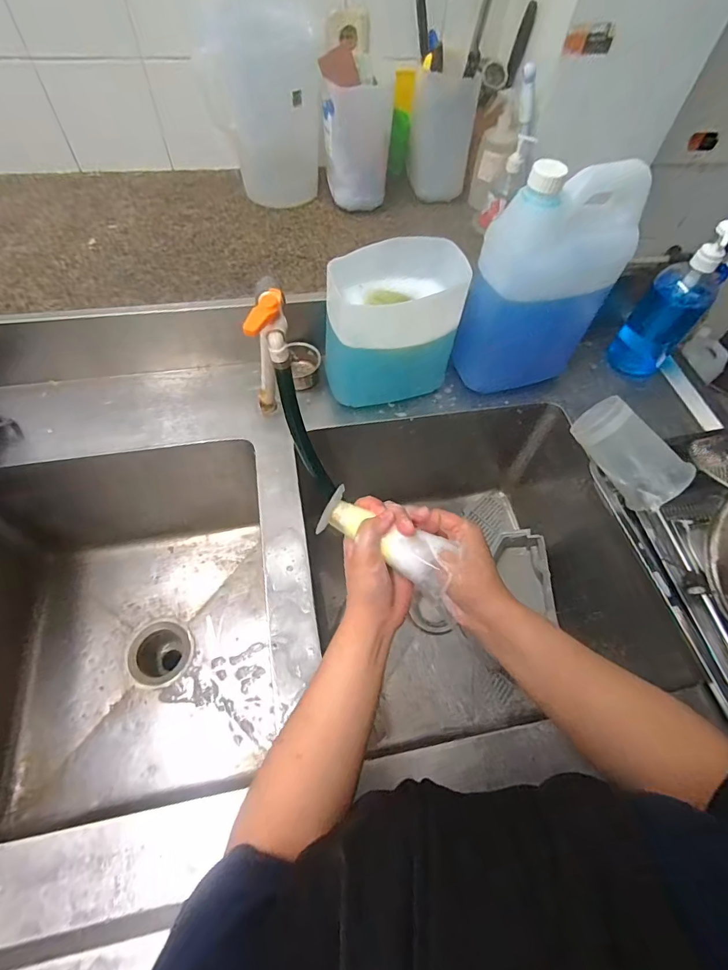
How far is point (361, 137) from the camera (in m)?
0.86
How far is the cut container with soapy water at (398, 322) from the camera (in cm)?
65.8
